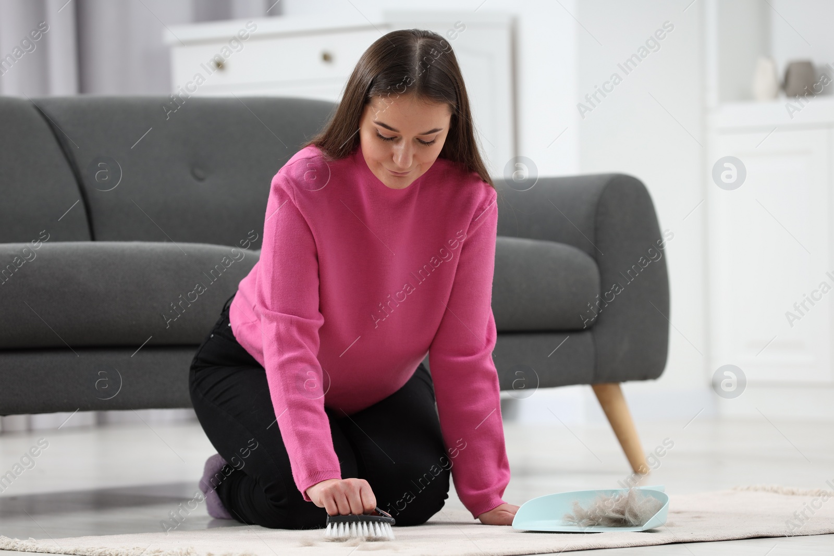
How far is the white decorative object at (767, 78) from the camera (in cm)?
717.1
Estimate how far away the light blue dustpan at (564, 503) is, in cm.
376.3
